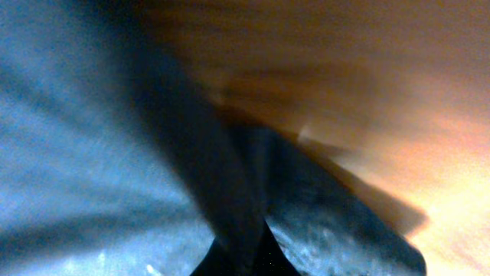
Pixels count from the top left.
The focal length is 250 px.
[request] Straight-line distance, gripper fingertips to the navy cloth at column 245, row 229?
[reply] Approximately 1.9 centimetres.
